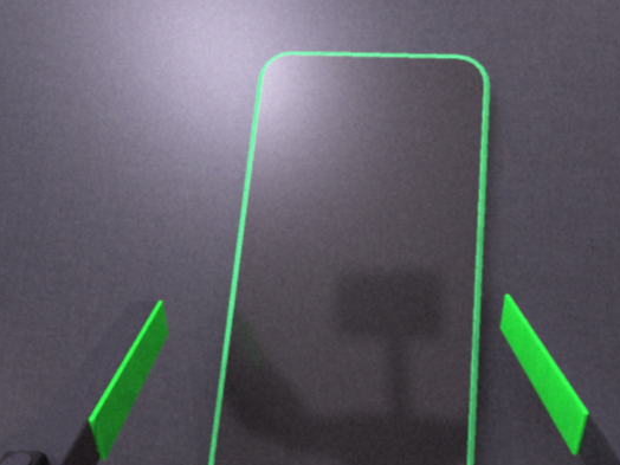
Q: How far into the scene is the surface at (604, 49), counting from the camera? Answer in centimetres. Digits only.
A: 14.7
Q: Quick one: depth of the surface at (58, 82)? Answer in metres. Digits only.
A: 0.178
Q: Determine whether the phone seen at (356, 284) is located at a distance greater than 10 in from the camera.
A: no
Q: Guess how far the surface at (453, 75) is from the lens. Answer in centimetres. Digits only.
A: 14.5
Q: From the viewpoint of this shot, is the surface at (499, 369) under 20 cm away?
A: yes
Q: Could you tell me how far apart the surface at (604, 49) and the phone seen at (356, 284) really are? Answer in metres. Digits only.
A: 0.111
